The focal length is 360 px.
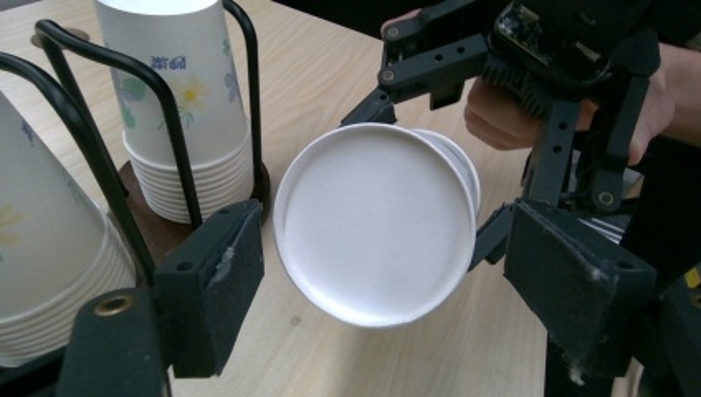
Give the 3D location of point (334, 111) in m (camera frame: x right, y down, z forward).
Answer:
(-0.016, -0.089, 0.365)

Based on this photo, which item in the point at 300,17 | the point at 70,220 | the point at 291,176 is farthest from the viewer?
the point at 300,17

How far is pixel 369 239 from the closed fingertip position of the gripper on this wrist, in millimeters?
18

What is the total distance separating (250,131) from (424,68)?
0.422 ft

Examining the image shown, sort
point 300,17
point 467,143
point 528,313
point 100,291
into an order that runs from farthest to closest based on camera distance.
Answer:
point 300,17, point 467,143, point 528,313, point 100,291

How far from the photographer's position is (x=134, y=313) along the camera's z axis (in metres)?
0.059

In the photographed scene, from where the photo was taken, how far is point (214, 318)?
6.7 centimetres

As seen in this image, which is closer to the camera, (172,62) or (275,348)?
(172,62)

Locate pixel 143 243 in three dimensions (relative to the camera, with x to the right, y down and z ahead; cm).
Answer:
(-10.4, 2.3, 17.9)

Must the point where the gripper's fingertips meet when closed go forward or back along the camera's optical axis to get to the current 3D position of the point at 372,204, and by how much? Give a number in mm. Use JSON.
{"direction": "back", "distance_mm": 18}

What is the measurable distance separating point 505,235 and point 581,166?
48mm

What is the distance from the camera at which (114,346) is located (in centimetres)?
5.2

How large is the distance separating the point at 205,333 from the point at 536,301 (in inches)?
2.76

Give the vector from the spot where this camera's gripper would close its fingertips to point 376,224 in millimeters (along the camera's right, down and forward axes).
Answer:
(-3, -1, -18)

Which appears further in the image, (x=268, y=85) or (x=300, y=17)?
(x=300, y=17)

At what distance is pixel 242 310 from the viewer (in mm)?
82

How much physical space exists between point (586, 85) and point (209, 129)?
6.89 inches

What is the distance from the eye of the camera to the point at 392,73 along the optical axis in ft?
0.527

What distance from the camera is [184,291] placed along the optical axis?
0.063 metres

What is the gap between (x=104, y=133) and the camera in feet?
0.953

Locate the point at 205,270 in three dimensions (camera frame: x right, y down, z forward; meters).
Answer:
(-0.027, 0.013, 0.066)

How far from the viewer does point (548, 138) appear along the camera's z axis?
142 mm

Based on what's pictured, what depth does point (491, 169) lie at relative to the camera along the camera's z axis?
34.8 cm

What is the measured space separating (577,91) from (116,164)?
11.79 inches

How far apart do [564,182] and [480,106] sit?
6.2cm

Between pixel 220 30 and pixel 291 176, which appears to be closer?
pixel 291 176

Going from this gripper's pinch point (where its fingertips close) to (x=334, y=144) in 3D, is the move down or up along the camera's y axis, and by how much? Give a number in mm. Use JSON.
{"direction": "up", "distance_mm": 22}
